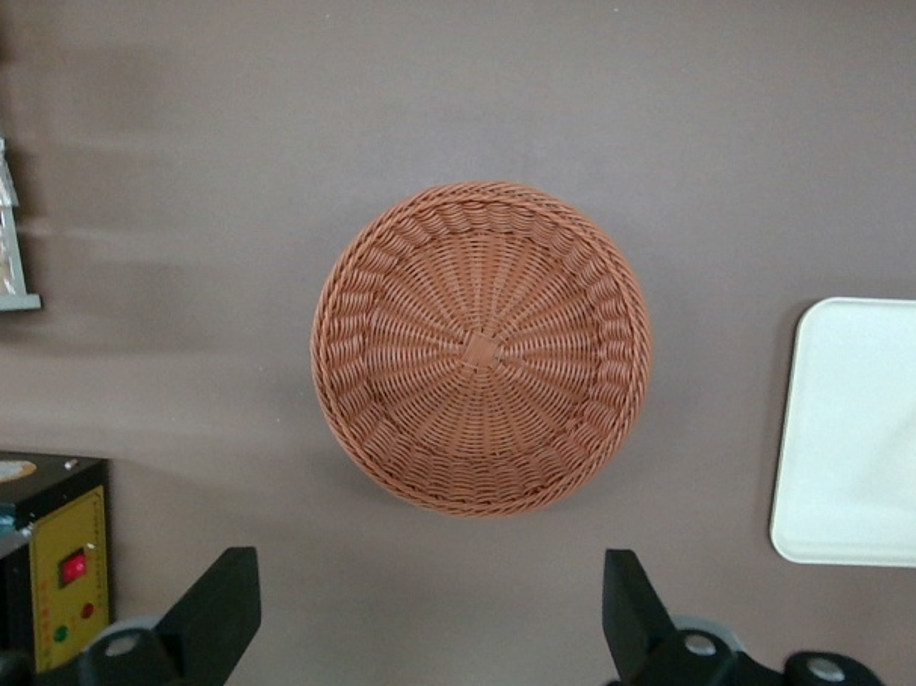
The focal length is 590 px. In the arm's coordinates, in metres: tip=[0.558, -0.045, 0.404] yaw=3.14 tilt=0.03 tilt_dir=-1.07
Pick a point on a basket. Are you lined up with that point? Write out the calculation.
Basket: at (482, 347)
Spot straight below the gripper: (471, 369)
Gap right in the picture ≈ 0.010 m
Gap up in the picture ≈ 0.020 m
Picture right, in the arm's axes = (cos(yaw), sin(yaw)) = (cos(3.14), sin(3.14)) = (-1.000, 0.002)
Picture up, in the arm's axes = (-sin(yaw), cos(yaw)) = (-0.002, -1.000)
Move = gap right · picture right + gap up · picture up = 0.010 · (-1.000, 0.002) + 0.020 · (-0.002, -1.000) = (-0.010, -0.020) m
Goal = tip + move = (0.558, -0.045) + (-0.010, -0.020) = (0.548, -0.065) m
Length of the move = √((-0.010)² + (-0.020)²) = 0.022 m
Lined up (within 0.02 m)? 0.022 ≥ 0.02, so no
